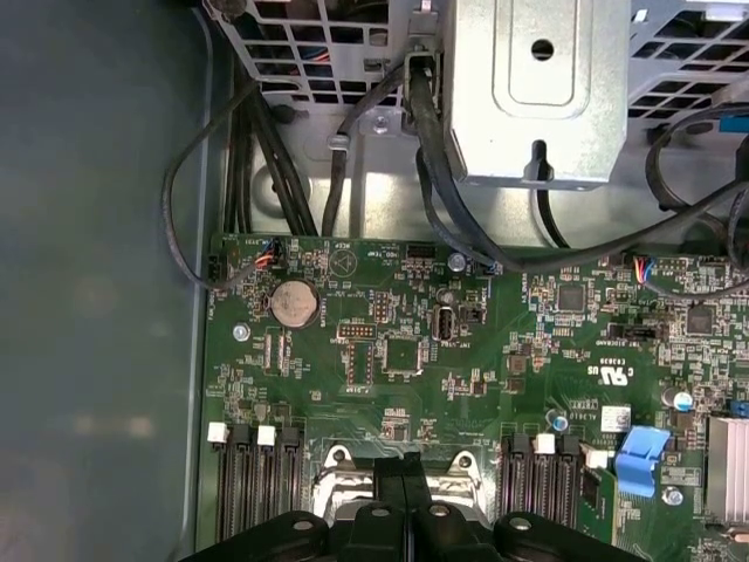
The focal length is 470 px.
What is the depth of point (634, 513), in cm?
20.4
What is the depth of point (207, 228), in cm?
20.8
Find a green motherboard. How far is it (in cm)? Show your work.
Location: (372, 348)
Opposite edges: (204, 390), (726, 406)
Apparent size = sqrt((726 - 204)^2 + (406 - 390)^2) = 522 px
True size ≈ 23.3 cm
Distance = focal length * true size / apparent size = 470 * 23.3 / 522 = 21.0 cm
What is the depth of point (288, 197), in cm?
21.9
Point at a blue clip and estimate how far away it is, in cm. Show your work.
Location: (638, 456)
Opposite edges: (630, 493), (648, 427)
Apparent size = sqrt((648 - 630)^2 + (493 - 427)^2) = 68 px
True size ≈ 3.0 cm
Distance = focal length * true size / apparent size = 470 * 3.0 / 68 = 20.7 cm
